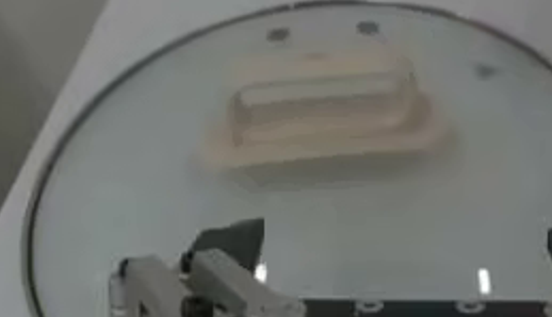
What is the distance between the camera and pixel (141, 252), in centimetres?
33.1 centimetres

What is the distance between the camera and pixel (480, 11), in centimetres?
42.6 centimetres

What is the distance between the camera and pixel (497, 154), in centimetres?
34.1 centimetres

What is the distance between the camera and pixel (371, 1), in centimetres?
44.4 centimetres

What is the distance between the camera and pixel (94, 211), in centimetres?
35.1 centimetres

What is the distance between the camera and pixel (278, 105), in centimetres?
32.5 centimetres

